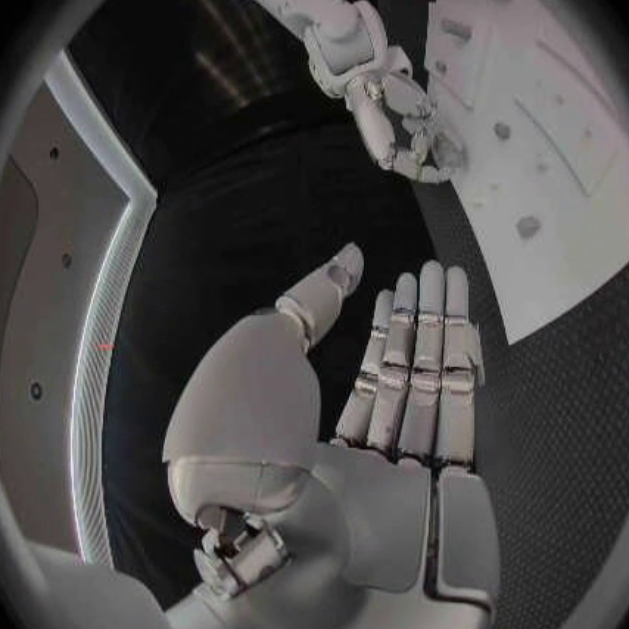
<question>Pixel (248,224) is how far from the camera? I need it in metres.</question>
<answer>Somewhere near 0.948 metres.</answer>
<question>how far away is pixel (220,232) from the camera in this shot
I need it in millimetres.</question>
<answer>Close to 979 millimetres.</answer>
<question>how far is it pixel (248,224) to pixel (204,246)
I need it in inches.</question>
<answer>Estimated: 10.6 inches.</answer>
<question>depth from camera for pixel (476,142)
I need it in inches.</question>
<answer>6.7 inches.</answer>
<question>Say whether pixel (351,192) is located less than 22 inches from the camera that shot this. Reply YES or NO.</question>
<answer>NO</answer>
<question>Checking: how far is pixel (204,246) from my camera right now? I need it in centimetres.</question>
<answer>97.1 centimetres or so.</answer>
